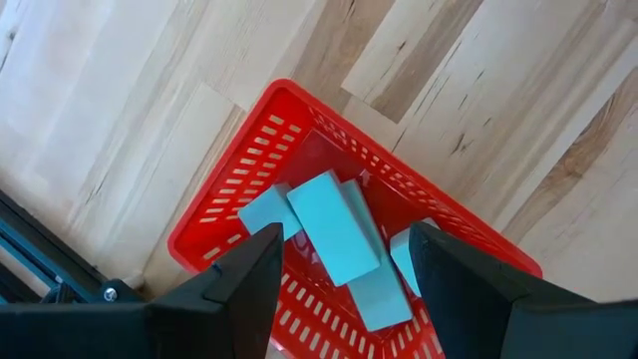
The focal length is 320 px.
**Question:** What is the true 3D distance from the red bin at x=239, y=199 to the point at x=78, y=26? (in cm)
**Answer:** ~19.1 cm

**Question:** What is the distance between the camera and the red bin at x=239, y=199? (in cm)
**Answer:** It's roughly 20.0 cm from the lens.

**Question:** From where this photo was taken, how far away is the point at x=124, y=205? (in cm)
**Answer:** Looks like 24.6 cm.

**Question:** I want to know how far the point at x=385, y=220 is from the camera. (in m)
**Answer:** It's about 0.205 m away.

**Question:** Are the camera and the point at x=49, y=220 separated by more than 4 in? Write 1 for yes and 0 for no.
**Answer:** 1

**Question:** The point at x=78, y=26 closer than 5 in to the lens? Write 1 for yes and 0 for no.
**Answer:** 0

